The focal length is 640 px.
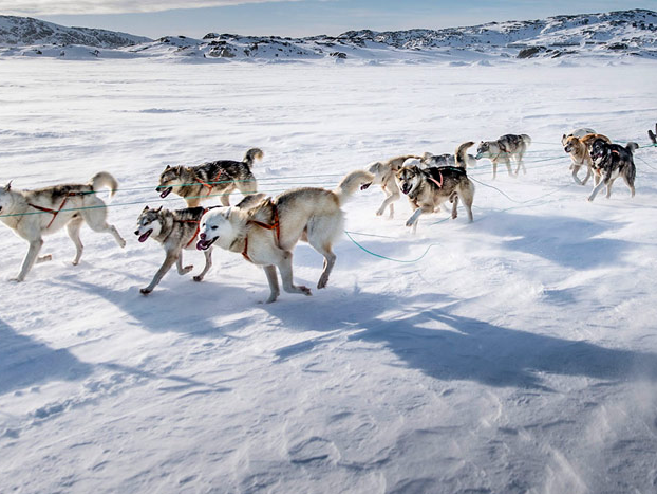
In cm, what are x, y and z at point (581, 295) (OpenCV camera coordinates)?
(236, 46, 602)

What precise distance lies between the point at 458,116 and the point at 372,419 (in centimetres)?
1797

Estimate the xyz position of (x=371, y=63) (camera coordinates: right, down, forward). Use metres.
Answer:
(3.75, -16.27, 57.44)

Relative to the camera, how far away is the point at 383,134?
1687 cm

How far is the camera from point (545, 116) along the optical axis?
67.8ft

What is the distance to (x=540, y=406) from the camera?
4069mm

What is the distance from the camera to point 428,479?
3356mm

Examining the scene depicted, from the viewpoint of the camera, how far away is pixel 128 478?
345 centimetres

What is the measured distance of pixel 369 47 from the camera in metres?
79.8

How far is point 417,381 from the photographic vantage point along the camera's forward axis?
4455mm

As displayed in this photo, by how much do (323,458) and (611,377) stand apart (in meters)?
2.17

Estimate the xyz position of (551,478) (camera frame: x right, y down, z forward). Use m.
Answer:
(1.17, 1.21, 3.34)

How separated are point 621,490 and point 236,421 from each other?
2.20m

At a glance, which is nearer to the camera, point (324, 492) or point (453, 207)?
point (324, 492)

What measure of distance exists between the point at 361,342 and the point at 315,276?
77.3 inches

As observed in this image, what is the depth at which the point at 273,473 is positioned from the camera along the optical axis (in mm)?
3449

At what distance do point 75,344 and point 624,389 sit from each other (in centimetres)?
422

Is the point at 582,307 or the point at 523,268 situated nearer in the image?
the point at 582,307

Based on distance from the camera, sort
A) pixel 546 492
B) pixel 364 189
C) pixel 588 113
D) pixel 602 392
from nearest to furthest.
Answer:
pixel 546 492
pixel 602 392
pixel 364 189
pixel 588 113

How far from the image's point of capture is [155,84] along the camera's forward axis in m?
36.4

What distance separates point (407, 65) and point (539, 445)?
55012mm

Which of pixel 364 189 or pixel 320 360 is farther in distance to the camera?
pixel 364 189

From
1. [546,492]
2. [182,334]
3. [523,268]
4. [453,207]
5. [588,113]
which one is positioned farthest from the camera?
[588,113]
